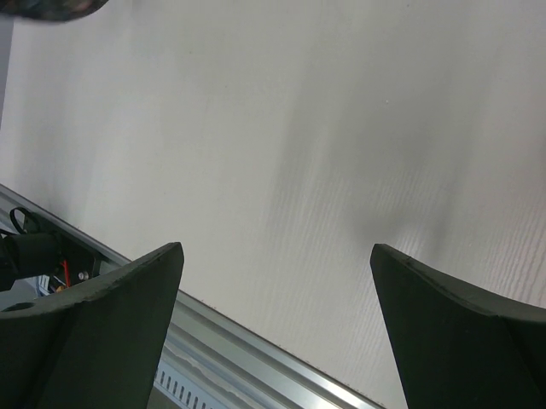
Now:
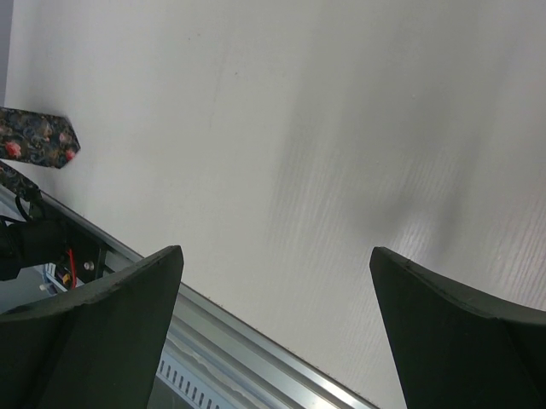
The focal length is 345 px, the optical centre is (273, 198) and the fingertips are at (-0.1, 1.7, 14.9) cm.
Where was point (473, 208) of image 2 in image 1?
[460, 215]
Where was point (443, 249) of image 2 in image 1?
[435, 259]
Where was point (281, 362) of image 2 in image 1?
[275, 361]
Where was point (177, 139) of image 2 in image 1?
[172, 149]
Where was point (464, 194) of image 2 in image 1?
[451, 202]
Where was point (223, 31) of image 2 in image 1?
[214, 48]
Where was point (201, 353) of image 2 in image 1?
[195, 356]
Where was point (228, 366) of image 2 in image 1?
[222, 368]
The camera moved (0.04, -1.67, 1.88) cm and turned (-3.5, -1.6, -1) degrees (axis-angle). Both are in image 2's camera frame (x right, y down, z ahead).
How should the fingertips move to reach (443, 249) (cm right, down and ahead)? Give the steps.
In image 1: (435, 259)
Lens distortion: small
Without the rotation = (435, 259) rotated by (3.5, 1.6, 1) degrees = (444, 241)
Disparity in y = 241 − 249 = -8 px, too small to triangulate
Depth by eye ≈ 24.1 cm
Right of the camera = (x − centre x) × depth / focal length = (443 − 273) × 24.1 / 345 = 11.9 cm
Down from the camera = (y − centre y) × depth / focal length = (249 − 198) × 24.1 / 345 = 3.6 cm
Offset = (right, down, depth) − fingertips = (11.9, 3.6, 24.1) − (-0.1, 1.7, 14.9) = (12.0, 1.9, 9.2) cm
Between the fingers? no
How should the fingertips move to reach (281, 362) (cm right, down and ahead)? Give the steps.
In image 1: (275, 361)
Lens distortion: small
Without the rotation = (275, 361) rotated by (3.5, 1.6, 1) degrees = (282, 336)
Disparity in y = 336 − 362 = -26 px
Pixels from centre = 336 − 198 = 138 px
Depth = (focal length × move down − pixels from centre × move ahead) / disparity = (345 × (-1.67) − 138 × 1.88) / (-26) = (-576.15 − 259.44) / (-26) = -835.59 / (-26) = 32.1 cm
Right of the camera ≈ 0.7 cm
Down from the camera ≈ 15.5 cm
Offset = (right, down, depth) − fingertips = (0.7, 15.5, 32.1) − (-0.1, 1.7, 14.9) = (0.8, 13.8, 17.2) cm
Between the fingers? no
